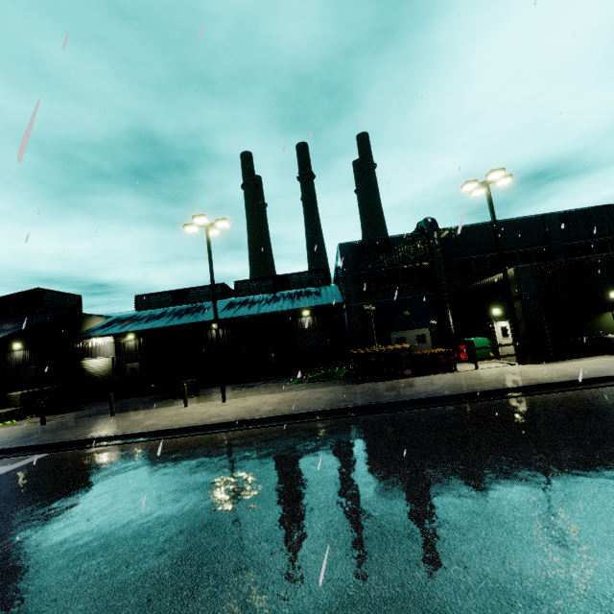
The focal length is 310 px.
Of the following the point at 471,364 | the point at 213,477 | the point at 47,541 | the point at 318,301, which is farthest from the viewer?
the point at 318,301

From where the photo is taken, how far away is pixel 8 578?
14.8ft

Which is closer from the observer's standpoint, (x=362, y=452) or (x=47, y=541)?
(x=47, y=541)

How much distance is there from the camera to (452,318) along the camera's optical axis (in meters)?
22.5

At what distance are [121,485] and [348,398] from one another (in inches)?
328

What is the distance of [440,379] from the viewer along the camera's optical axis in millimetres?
14570

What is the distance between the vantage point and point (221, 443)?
32.1ft

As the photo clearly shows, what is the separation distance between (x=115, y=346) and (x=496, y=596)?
121 ft

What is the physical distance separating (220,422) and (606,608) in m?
10.7

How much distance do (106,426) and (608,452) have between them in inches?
670

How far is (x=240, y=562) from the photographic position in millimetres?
4176

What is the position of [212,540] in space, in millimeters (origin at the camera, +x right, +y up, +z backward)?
(-1463, -3617, -4754)

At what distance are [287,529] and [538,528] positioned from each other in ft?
11.5

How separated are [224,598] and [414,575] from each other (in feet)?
7.40

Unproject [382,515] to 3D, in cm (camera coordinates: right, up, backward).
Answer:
(118, -328, -482)

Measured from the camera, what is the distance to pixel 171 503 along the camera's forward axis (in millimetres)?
6176

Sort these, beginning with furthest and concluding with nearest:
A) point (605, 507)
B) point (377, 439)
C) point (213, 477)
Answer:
point (377, 439) → point (213, 477) → point (605, 507)

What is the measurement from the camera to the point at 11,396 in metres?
21.1

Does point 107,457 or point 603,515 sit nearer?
point 603,515

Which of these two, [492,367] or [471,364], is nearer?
[492,367]

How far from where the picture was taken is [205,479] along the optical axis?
7145 mm

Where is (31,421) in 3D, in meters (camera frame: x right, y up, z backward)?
(-17.53, -7.29, -19.52)

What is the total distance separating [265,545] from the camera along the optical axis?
14.7 feet
